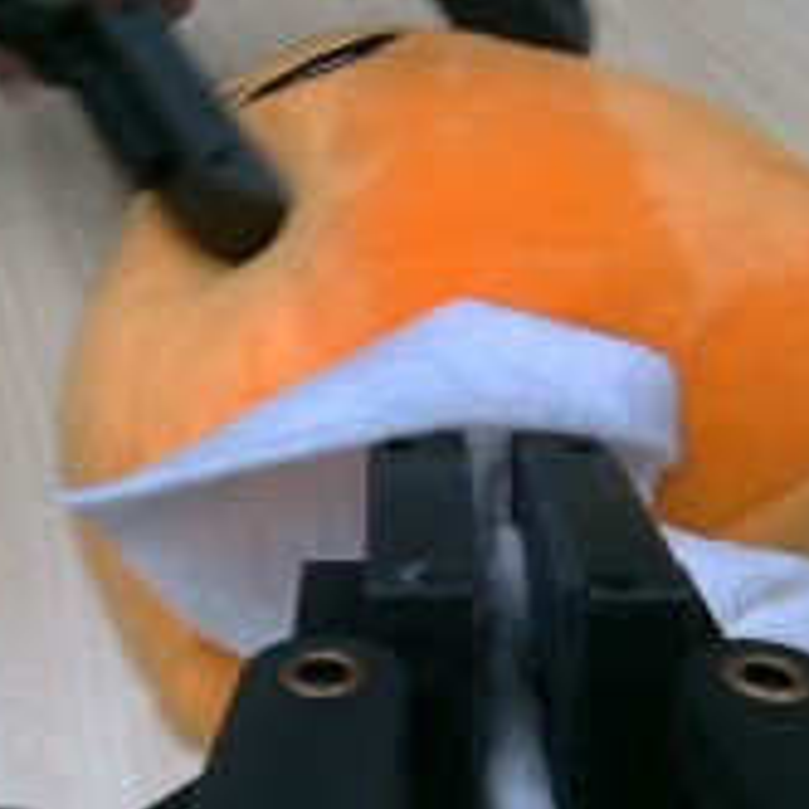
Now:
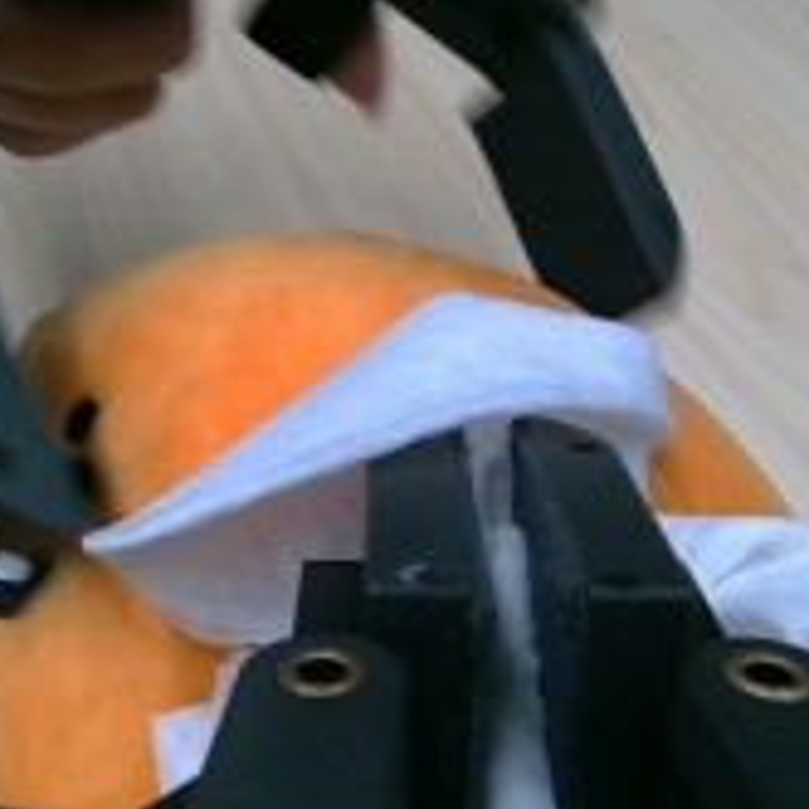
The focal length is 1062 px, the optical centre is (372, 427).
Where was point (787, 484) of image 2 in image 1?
hidden
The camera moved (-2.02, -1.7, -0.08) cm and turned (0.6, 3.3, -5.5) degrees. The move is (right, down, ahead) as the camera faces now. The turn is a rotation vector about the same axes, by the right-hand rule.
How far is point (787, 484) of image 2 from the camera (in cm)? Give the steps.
In image 1: hidden, so can't triangulate
Depth by eye ≈ 23.9 cm
